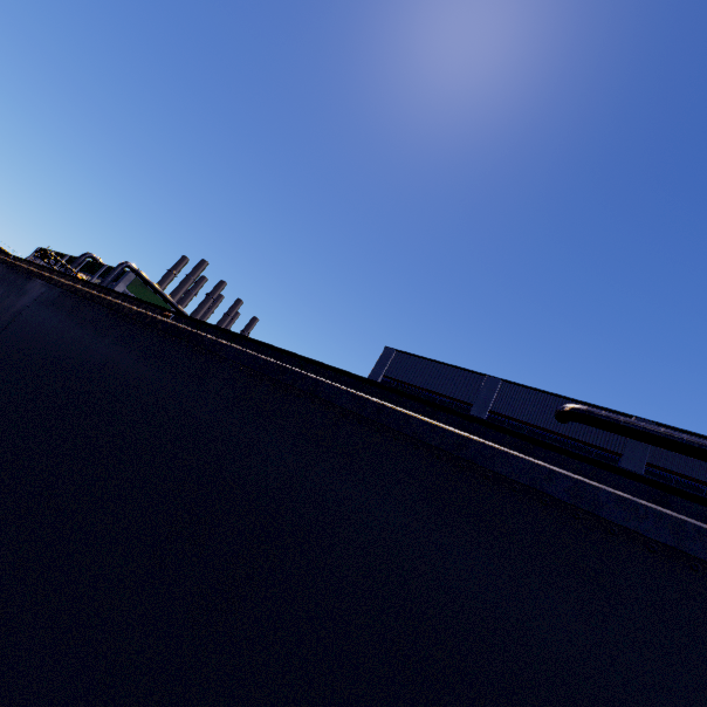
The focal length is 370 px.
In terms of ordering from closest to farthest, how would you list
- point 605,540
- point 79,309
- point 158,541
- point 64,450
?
point 605,540 → point 158,541 → point 64,450 → point 79,309

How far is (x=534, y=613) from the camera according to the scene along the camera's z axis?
1.39 meters

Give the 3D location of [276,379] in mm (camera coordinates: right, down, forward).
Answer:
(-519, 182, 2518)

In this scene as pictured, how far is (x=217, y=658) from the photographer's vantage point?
5.58 feet

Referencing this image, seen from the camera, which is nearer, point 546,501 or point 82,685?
point 546,501

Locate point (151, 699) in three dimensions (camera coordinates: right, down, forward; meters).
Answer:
(-0.93, 1.59, 1.70)

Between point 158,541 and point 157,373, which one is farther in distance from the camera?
point 157,373

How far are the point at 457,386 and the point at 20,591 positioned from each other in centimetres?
2488

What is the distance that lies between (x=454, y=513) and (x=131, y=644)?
1761 millimetres

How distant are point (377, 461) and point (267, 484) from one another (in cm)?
66

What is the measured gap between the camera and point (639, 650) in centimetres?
125

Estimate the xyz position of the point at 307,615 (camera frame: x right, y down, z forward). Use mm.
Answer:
(-208, 1169, 1665)

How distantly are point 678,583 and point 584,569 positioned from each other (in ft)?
0.91

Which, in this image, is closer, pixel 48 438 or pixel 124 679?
pixel 124 679

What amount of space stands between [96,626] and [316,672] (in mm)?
1335

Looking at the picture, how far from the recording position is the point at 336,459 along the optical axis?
2.04 metres

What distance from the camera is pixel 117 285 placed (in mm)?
51182

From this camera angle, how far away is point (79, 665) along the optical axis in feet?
6.30

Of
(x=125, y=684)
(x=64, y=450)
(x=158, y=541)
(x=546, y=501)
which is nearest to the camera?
(x=546, y=501)

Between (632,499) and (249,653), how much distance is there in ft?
5.71

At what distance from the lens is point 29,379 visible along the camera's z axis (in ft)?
12.5

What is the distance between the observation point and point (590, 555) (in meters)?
1.43

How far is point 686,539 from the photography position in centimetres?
135
